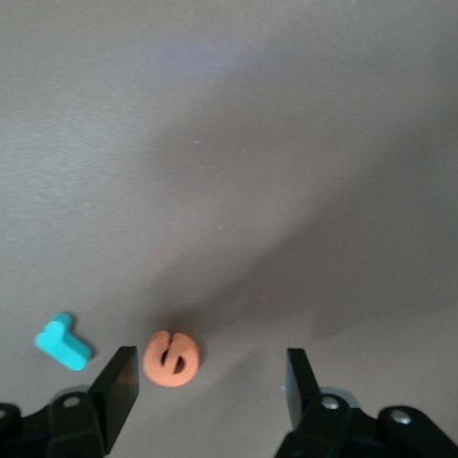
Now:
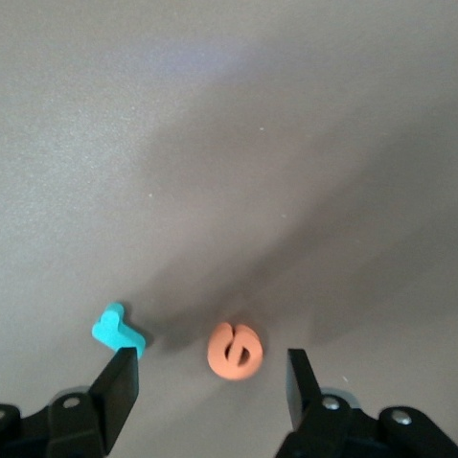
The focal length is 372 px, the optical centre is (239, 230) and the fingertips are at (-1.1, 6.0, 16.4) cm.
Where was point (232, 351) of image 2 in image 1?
[167, 359]
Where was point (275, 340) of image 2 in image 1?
[212, 349]
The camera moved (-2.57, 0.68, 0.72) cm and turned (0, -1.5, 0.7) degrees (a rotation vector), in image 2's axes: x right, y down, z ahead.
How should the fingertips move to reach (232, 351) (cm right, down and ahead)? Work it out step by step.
Same point in image 1: (167, 359)
Lens distortion: small
Without the rotation = (167, 359) rotated by (0, 1.5, -0.7) degrees = (179, 359)
Disparity in x = 179 - 232 = -53 px
Pixels from centre = 179 - 239 = -60 px
Depth = (focal length × move right - pixels from centre × move ahead) / disparity = (372 × (-2.57) - (-60) × 0.72) / (-53) = (-956.04 - (-43.2)) / (-53) = -912.84 / (-53) = 17.2 cm
Right of the camera = (x - centre x) × depth / focal length = (232 - 239) × 17.2 / 372 = -0.3 cm
Down from the camera = (y - centre y) × depth / focal length = (351 - 230) × 17.2 / 372 = 5.6 cm
Offset = (right, down, depth) - fingertips = (-0.3, 5.6, 17.2) - (-1.1, 6.0, 16.4) = (0.8, -0.4, 0.8) cm
Between the fingers? maybe
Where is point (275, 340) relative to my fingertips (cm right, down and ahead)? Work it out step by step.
Same point in image 1: (212, 349)
Lens distortion: small
Without the rotation = (212, 349) rotated by (0, 1.5, -0.7) degrees = (223, 349)
Disparity in x = 223 - 275 = -52 px
Pixels from centre = 223 - 239 = -16 px
Depth = (focal length × move right - pixels from centre × move ahead) / disparity = (372 × (-2.57) - (-16) × 0.72) / (-52) = (-956.04 - (-11.52)) / (-52) = -944.52 / (-52) = 18.2 cm
Right of the camera = (x - centre x) × depth / focal length = (275 - 239) × 18.2 / 372 = 1.8 cm
Down from the camera = (y - centre y) × depth / focal length = (340 - 230) × 18.2 / 372 = 5.4 cm
Offset = (right, down, depth) - fingertips = (1.8, 5.4, 18.2) - (-1.1, 6.0, 16.4) = (2.9, -0.6, 1.8) cm
Between the fingers? no
